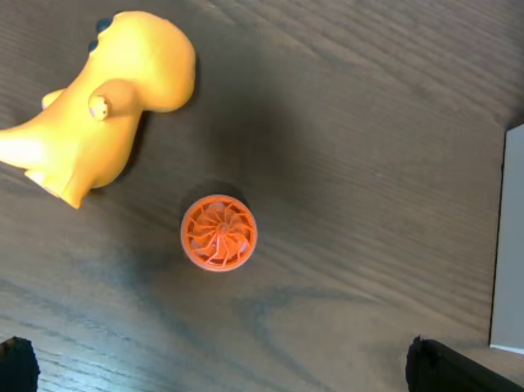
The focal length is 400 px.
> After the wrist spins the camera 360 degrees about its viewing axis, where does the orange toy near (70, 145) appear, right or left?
left
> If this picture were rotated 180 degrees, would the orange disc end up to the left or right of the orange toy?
left
